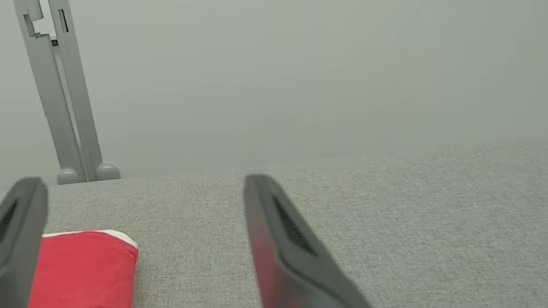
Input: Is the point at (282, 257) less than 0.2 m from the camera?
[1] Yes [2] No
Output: [1] Yes
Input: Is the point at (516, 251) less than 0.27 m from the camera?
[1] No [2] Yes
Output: [1] No
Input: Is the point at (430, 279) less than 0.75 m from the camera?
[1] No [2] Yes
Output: [2] Yes
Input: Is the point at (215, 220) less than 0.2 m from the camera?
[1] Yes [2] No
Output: [2] No
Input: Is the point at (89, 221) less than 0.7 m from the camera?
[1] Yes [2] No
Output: [1] Yes
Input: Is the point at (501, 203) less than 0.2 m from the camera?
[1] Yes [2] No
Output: [2] No
